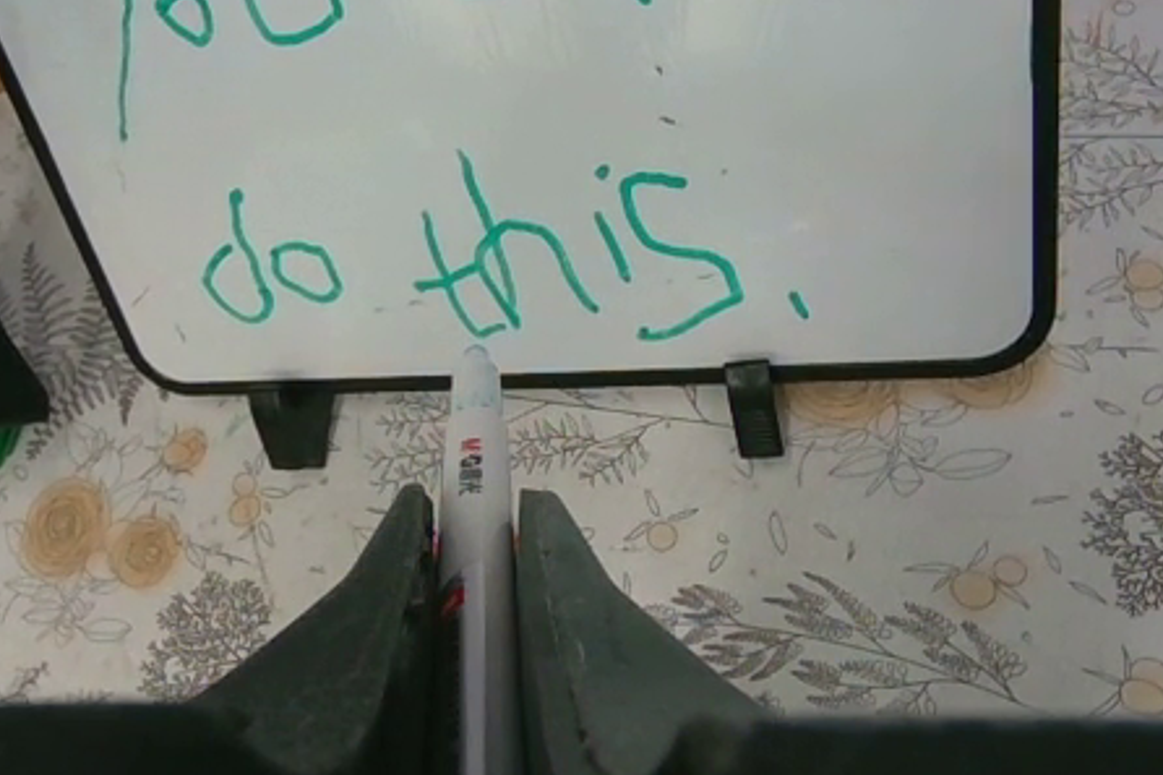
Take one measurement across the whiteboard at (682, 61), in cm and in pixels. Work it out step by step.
Physical span ~ 29.5 cm
Endpoints: (1, 61), (1052, 61)
Span in pixels = 1052 - 1 = 1051 px
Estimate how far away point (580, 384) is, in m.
0.349
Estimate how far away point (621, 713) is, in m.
0.075
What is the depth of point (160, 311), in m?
0.388
